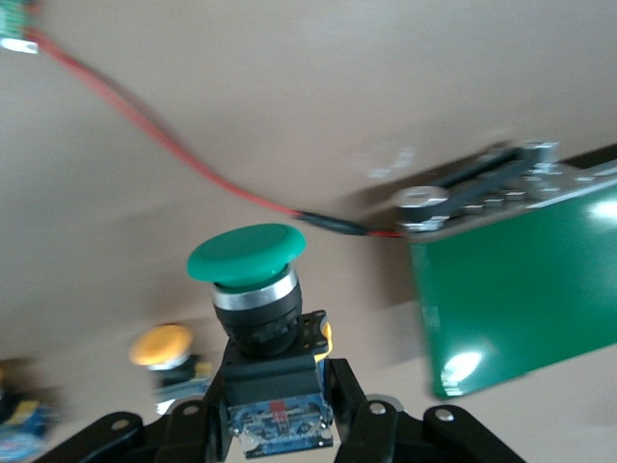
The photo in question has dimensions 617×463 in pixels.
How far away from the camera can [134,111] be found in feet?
0.770

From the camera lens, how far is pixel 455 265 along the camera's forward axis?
0.244 m

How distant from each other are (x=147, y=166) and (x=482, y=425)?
9.34 inches

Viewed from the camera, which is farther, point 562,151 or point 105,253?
point 562,151

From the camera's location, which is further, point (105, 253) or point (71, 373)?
point (71, 373)

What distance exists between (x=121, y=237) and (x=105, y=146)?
65 mm

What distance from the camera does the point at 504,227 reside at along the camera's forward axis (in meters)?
0.237

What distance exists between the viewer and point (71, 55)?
0.217m

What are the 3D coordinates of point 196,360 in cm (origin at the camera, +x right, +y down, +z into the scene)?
(-9.7, 10.4, 31.2)

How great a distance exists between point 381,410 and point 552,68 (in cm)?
28.2

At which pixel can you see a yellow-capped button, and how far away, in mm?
(163, 349), 281 mm

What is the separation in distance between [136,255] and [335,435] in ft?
0.665

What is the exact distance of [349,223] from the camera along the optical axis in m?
0.293

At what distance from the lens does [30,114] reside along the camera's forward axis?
22.5 cm

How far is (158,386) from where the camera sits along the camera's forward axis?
296 mm

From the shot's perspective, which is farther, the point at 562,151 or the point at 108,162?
the point at 562,151

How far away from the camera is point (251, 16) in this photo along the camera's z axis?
0.737 ft

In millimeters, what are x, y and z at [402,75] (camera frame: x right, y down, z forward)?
(62, -109, 254)
